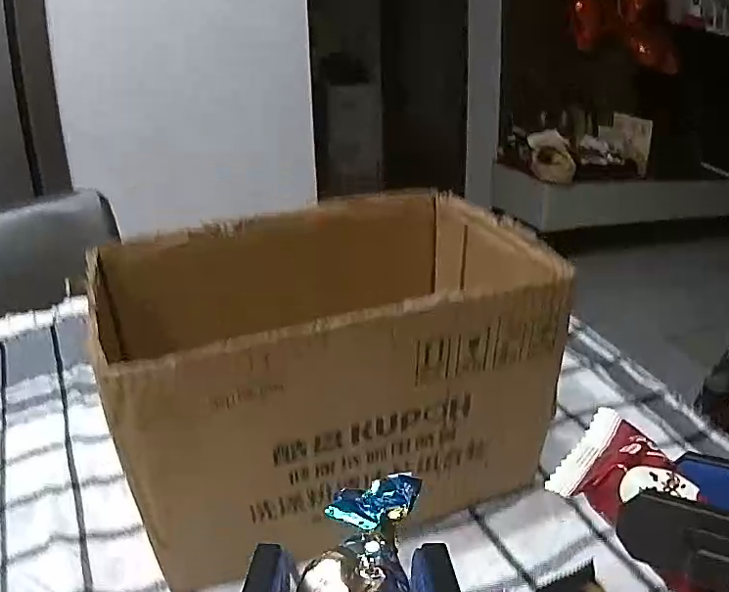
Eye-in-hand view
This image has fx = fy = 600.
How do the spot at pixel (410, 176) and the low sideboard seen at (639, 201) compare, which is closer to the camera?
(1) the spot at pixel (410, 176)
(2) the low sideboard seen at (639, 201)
2

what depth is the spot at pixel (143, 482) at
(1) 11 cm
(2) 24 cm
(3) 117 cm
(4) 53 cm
2

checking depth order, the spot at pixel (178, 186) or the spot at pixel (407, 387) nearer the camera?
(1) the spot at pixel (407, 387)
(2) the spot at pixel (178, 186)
1

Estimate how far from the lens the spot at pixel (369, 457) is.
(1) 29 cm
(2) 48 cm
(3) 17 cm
1

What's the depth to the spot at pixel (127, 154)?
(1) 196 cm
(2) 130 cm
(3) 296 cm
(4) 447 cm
2

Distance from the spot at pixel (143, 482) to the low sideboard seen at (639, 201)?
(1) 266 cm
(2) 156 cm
1

